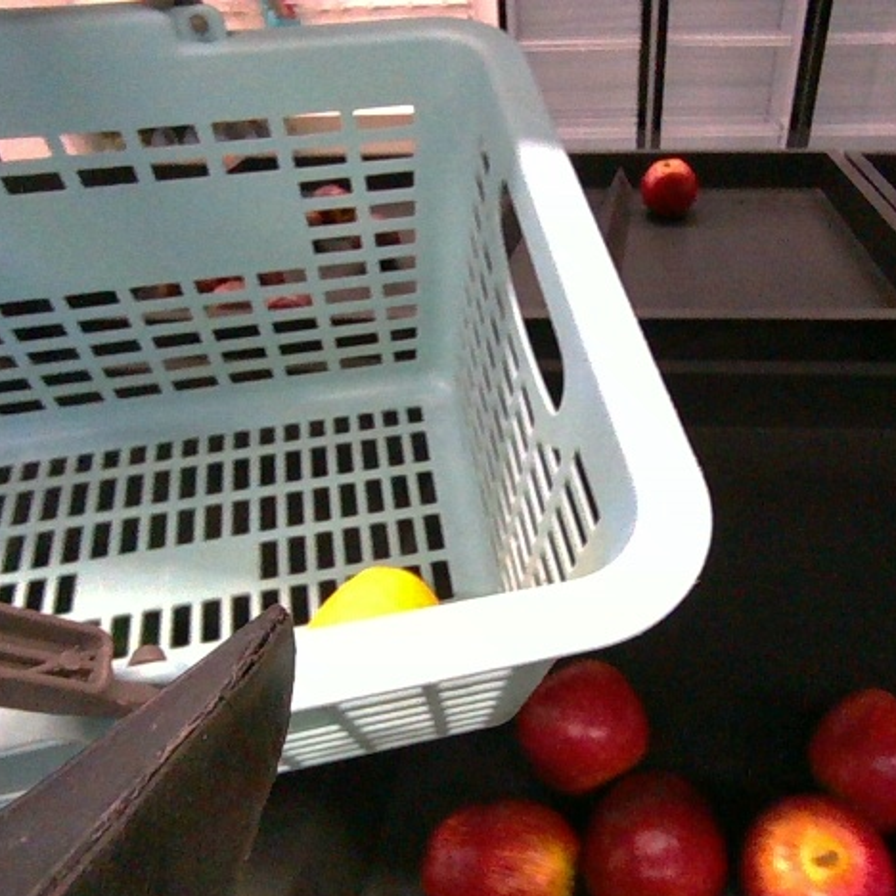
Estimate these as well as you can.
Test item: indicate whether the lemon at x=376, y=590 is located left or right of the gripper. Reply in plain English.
Left, as far as I can tell.

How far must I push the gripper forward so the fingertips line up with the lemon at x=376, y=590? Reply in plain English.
About 17.6 centimetres along the axis.

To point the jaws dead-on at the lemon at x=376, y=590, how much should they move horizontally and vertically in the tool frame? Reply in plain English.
Shift 7.9 centimetres to the left and 13.5 centimetres down.

